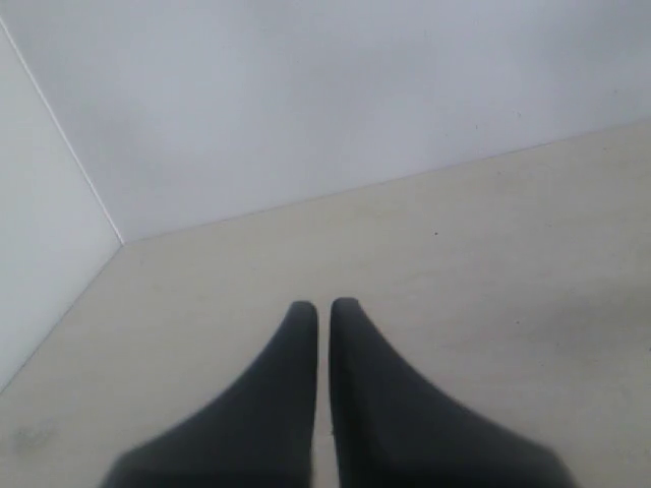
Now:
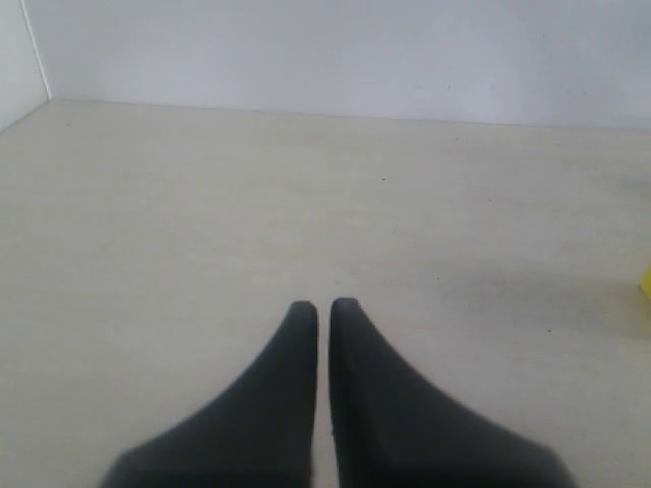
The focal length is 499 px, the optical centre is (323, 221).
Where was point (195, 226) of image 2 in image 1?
[269, 328]
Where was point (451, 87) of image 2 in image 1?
[476, 127]
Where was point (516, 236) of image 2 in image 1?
[586, 256]
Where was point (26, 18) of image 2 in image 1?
[89, 182]
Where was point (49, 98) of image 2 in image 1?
[122, 243]
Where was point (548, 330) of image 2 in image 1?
[648, 350]
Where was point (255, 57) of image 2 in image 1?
[287, 155]
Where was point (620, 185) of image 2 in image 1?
out of view
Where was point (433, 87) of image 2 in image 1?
[460, 132]
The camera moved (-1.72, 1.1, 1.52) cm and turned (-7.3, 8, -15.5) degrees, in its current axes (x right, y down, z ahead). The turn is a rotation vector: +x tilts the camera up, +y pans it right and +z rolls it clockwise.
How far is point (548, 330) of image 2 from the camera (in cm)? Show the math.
Match in image 1: (648, 350)
Lens distortion: small
Corrected for the turn = (648, 350) rotated by (7.3, -8, 15.5) degrees = (516, 343)
Disparity in x = 516 - 548 = -32 px
Pixels from centre = 516 - 323 = 193 px
Depth = (focal length * move right - pixels from centre * move ahead) / disparity = (499 * (-1.72) - 193 * 1.52) / (-32) = (-858.28 - 293.36) / (-32) = -1151.64 / (-32) = 36.0 cm
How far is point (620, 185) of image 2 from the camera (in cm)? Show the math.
Match in image 1: out of view, so can't triangulate
Estimated depth ≈ 53.5 cm
